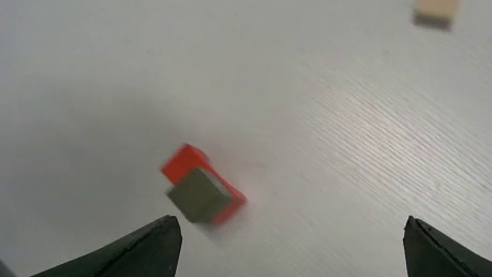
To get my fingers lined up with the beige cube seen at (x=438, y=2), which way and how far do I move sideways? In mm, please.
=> 103 mm to the right to line up with the beige cube seen at (x=438, y=2).
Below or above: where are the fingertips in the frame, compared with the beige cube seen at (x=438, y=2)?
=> In the frame, the fingertips are below the beige cube seen at (x=438, y=2).
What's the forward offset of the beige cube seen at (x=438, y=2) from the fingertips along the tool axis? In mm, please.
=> Approximately 223 mm.
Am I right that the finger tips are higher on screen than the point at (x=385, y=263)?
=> Yes.
